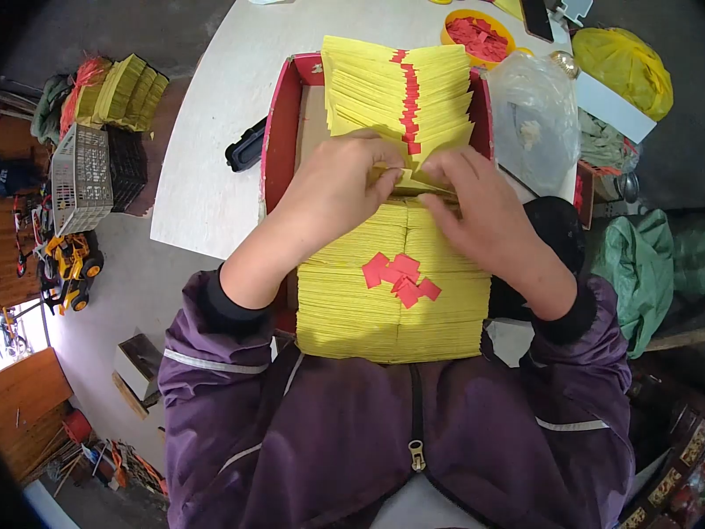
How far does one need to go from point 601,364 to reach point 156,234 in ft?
2.395

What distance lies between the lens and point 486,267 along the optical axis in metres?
0.229

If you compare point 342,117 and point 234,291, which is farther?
point 342,117

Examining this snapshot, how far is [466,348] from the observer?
0.284m

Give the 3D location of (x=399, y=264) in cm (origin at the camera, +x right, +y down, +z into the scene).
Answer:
(5.0, 0.0, 28.1)

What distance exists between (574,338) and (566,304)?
0.169 feet

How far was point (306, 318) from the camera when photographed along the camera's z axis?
0.292 m

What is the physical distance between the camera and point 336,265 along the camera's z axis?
0.932 feet

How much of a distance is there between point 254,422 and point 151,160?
1.670 m

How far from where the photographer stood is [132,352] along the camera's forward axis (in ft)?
3.704

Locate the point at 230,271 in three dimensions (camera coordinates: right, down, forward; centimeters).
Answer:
(-10.6, 0.6, 21.8)

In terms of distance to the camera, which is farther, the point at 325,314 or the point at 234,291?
the point at 325,314

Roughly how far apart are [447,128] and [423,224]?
4.84 inches

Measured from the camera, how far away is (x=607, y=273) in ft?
1.703

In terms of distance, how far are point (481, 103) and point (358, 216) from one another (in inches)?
10.33

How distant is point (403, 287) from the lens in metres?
0.280

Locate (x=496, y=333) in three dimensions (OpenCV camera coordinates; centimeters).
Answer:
(72.2, 34.8, 119.2)

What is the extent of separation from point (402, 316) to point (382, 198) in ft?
0.429

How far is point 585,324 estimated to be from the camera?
20.5 cm

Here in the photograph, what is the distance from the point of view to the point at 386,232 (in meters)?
0.279
